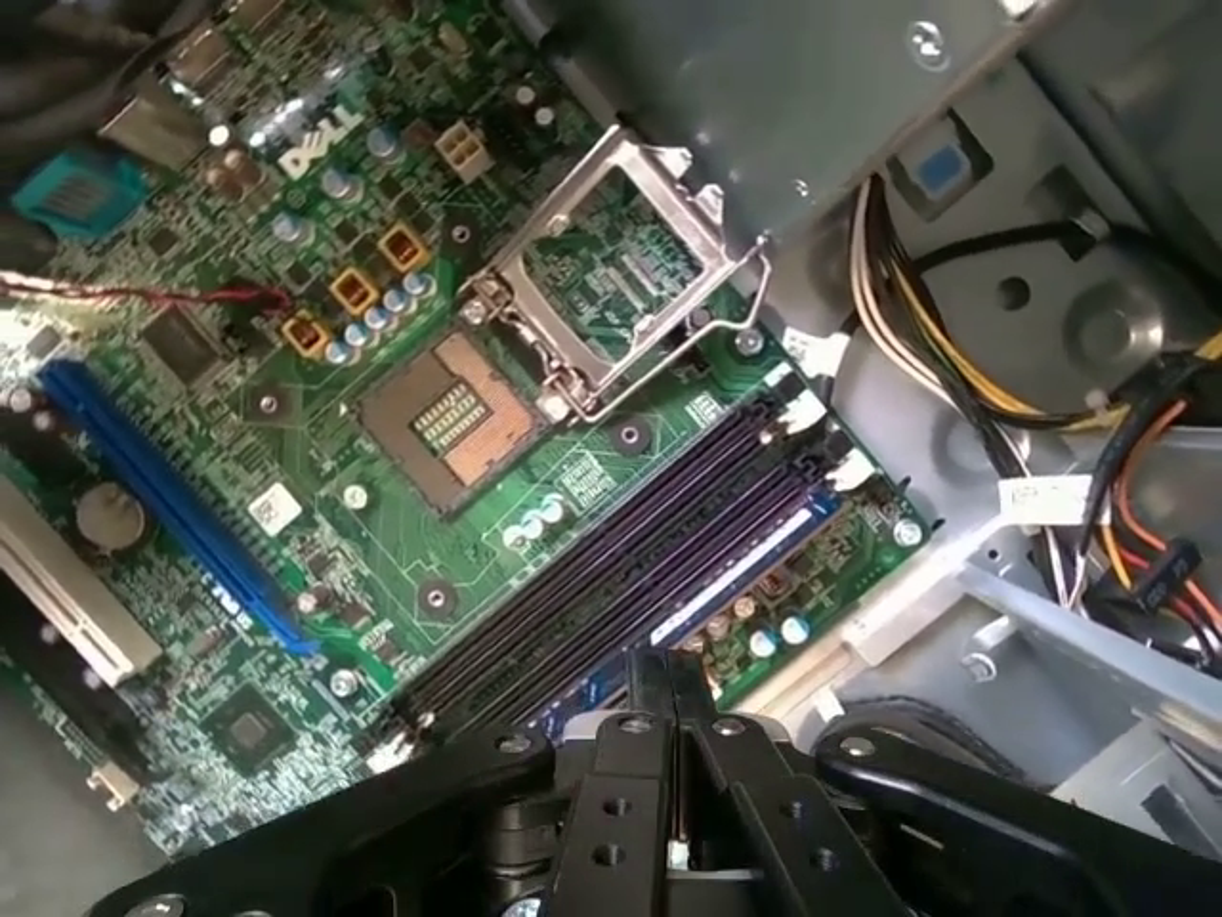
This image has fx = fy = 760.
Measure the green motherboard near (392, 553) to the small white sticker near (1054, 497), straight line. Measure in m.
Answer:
Roughly 0.181 m.
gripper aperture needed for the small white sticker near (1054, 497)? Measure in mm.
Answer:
Roughly 12 mm.
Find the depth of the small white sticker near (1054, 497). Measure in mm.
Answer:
Roughly 191 mm.
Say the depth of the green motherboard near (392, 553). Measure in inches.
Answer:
Roughly 8.7 in.
